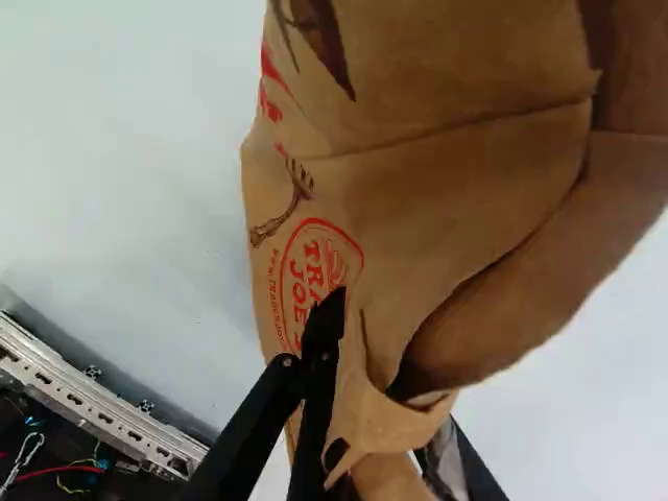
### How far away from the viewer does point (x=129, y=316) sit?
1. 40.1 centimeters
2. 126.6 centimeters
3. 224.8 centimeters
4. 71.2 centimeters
1. 40.1 centimeters

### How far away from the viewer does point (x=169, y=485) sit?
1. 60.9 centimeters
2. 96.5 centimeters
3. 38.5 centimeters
3. 38.5 centimeters

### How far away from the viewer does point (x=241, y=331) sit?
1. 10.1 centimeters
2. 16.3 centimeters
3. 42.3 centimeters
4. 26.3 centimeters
3. 42.3 centimeters

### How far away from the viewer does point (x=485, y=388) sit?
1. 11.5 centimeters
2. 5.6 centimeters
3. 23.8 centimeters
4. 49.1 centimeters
4. 49.1 centimeters

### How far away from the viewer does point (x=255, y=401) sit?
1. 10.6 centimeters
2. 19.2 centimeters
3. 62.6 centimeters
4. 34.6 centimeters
1. 10.6 centimeters

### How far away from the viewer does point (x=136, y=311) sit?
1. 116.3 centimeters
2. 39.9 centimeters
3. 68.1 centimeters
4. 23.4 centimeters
2. 39.9 centimeters

